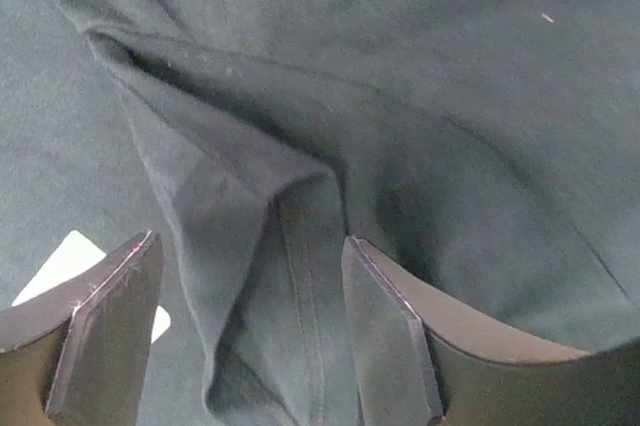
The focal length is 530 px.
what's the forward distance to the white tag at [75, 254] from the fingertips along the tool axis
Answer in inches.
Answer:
1.0
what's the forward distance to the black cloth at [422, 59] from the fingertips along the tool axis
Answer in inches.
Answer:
1.8
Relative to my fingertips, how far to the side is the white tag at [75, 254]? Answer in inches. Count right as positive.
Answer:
-2.6
